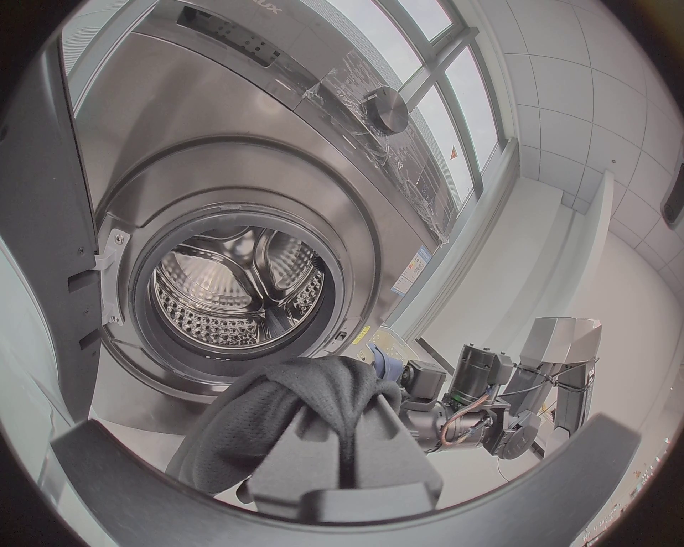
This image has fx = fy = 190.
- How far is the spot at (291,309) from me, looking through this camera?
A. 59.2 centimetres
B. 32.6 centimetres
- A
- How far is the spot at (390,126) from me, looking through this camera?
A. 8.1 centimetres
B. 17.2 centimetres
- B
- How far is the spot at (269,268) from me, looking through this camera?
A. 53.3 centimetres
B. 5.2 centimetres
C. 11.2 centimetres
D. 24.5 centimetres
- A
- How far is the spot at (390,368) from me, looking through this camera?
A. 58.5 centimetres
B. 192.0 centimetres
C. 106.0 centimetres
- A
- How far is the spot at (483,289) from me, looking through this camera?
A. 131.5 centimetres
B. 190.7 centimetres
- B
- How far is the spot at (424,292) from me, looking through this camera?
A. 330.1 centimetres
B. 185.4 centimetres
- B
